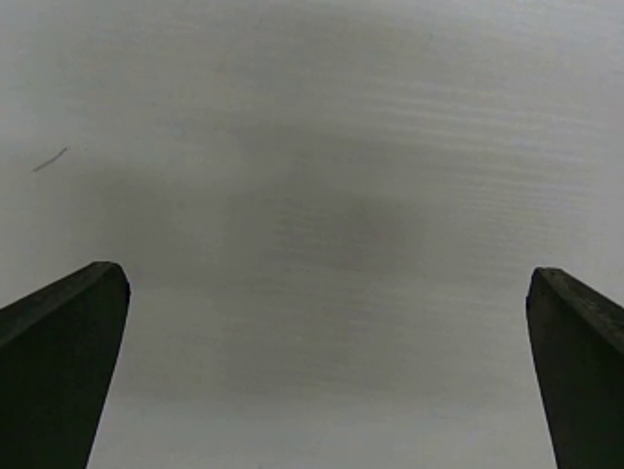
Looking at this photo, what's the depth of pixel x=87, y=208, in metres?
approximately 0.225 metres
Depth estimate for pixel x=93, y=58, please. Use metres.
approximately 0.205 metres
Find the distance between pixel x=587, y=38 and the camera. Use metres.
approximately 0.198 metres
